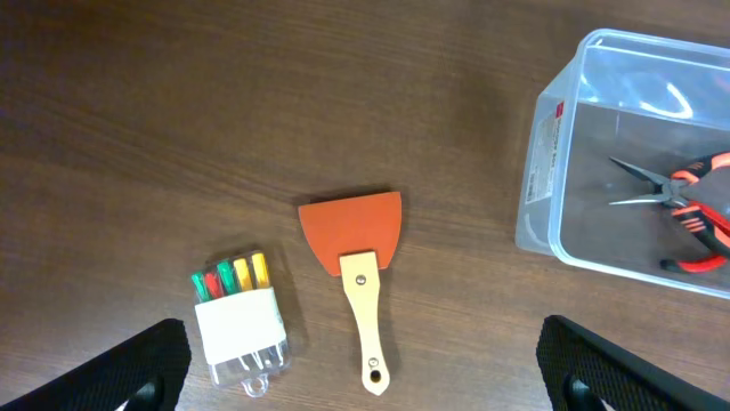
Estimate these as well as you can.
Left of the end effector or right of it, where's the orange scraper @ (350, 226)?
(A) left (B) right
-> (A) left
How much more must the gripper move forward for its fingers to be level with the orange scraper @ (350, 226)?
(A) 15 cm (B) 24 cm
-> (B) 24 cm
how far is the wooden handle @ (358, 264) away from the gripper tips
(A) 25 cm (B) 8 cm (C) 14 cm
-> (A) 25 cm
